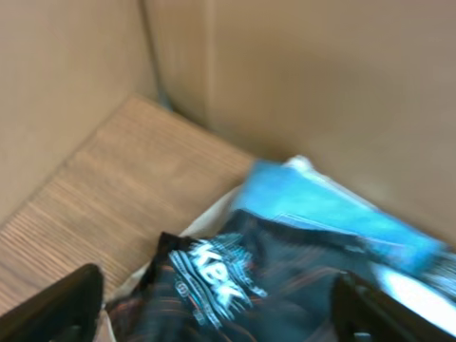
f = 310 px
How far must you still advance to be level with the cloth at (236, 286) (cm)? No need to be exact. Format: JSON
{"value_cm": 11}
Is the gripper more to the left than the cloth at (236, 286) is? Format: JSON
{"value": true}
